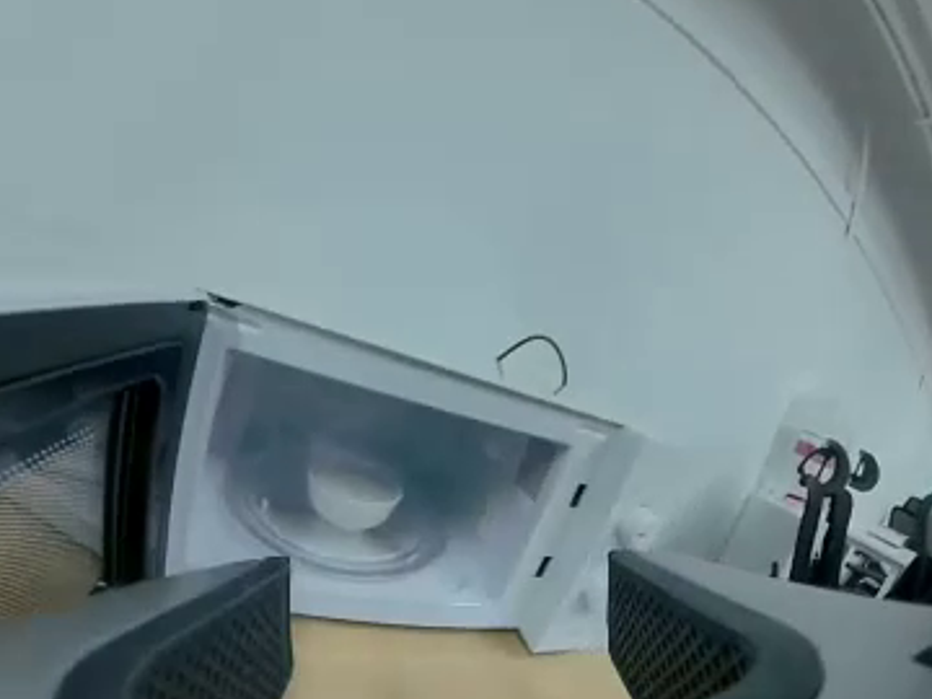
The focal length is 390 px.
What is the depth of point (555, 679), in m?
0.293
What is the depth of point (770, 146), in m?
1.014
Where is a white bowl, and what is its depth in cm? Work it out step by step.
Pixel: (350, 493)
Edge pixels: (309, 482), (394, 505)
Apparent size = √((394 - 309)² + (505 - 482)²) = 88 px
Actual size ≈ 8.0 cm
Distance from the camera = focal length · actual size / apparent size = 390 · 8.0 / 88 = 35.5 cm
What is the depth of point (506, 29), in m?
0.724
